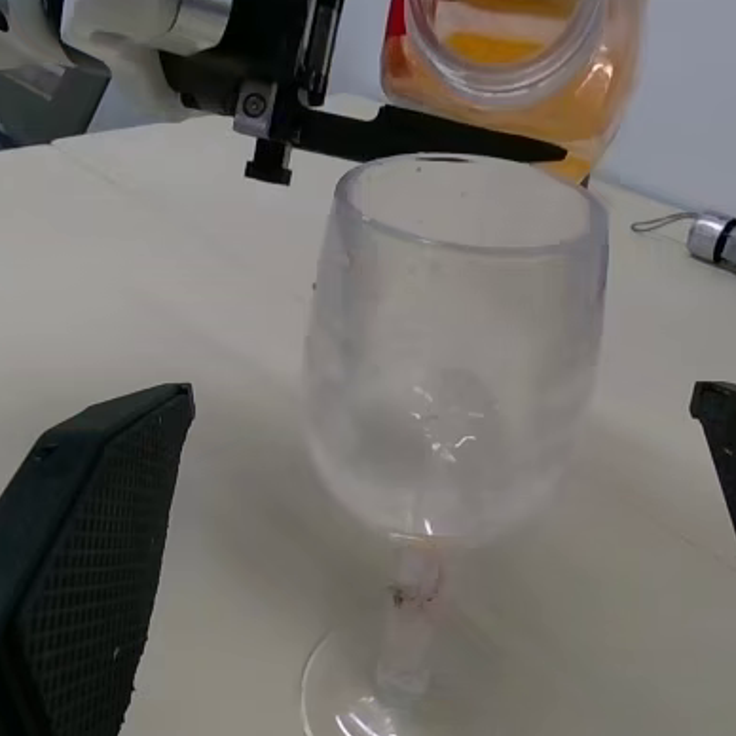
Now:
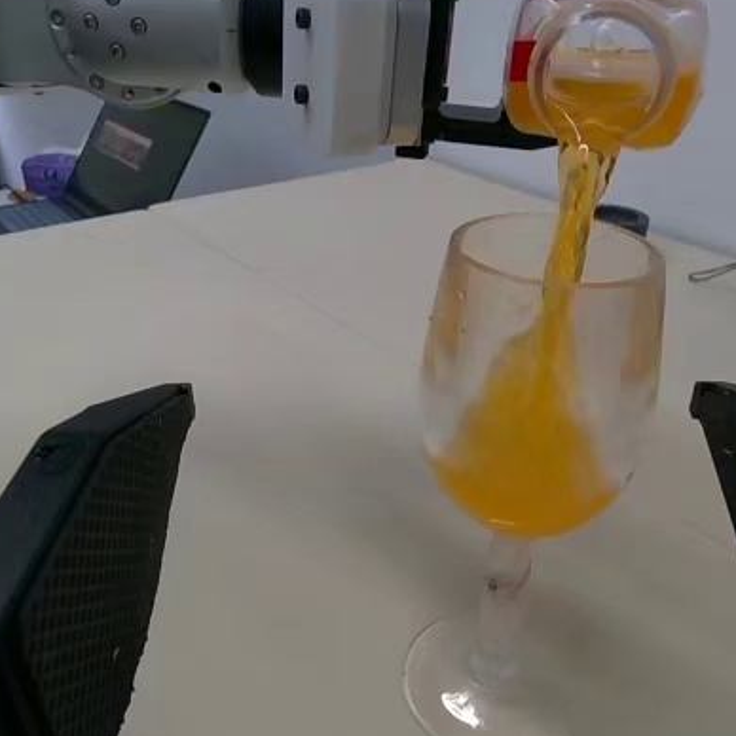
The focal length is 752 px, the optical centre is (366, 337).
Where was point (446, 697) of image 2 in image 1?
[345, 722]
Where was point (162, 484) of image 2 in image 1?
on the gripper
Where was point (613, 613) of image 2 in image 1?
[538, 612]
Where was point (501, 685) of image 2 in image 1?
[412, 704]
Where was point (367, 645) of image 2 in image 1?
[261, 659]
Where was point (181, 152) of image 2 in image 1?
[95, 81]
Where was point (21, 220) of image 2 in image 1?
out of view
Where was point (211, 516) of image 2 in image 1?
hidden
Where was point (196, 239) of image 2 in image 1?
[102, 180]
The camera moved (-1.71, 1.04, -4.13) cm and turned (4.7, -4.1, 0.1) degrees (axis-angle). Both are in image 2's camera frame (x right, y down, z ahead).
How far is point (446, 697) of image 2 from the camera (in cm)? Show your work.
Match in image 1: (345, 722)
Lens distortion: small
Without the rotation = (345, 722) rotated by (-4.7, 4.1, -0.1) degrees = (400, 804)
Shift in y = 804 - 697 = 107 px
Pixels from centre = 804 - 337 = 467 px
Depth = (focal length · move down - pixels from centre · move ahead) / shift = (752 · 1.04 - 467 · (-4.13)) / 107 = (782.08 - (-1928.71)) / 107 = 2710.79 / 107 = 25.3 cm
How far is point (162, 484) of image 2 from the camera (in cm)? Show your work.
Match in image 1: it moves with the camera, so can't triangulate
Estimated depth ≈ 9.0 cm
